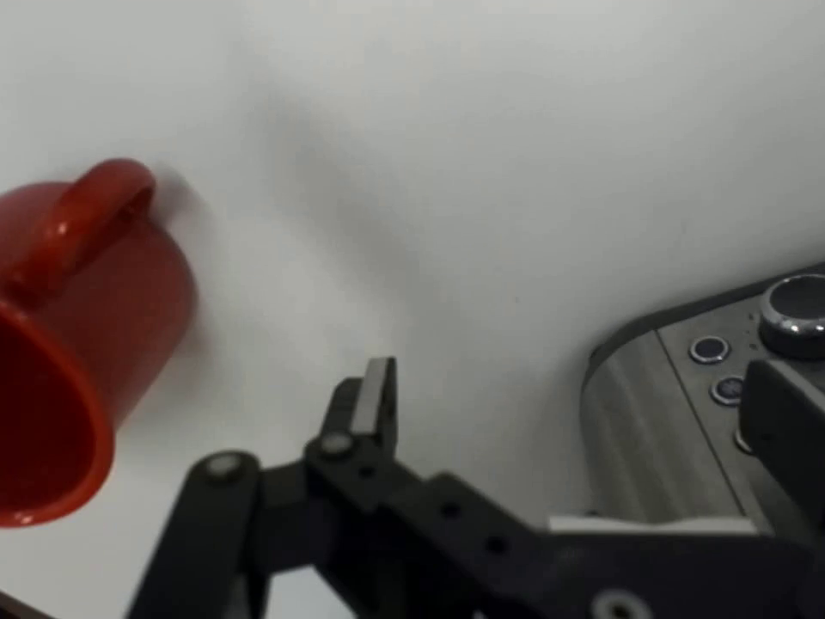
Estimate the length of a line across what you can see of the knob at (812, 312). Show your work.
Real size ≈ 2.6 cm
Endpoints: (812, 274), (812, 360)
Size in pixels = 360 - 274 = 86 px
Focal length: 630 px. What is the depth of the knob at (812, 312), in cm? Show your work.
Depth = focal length × real size / size in pixels = 630 × 2.6 / 86 = 19.0 cm
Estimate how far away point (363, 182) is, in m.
0.22
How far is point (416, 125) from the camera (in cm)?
20.6
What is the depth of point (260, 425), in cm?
27.4
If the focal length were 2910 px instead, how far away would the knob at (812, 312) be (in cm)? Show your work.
Depth = focal length × real size / size in pixels = 2910 × 2.6 / 86 = 88.0 cm
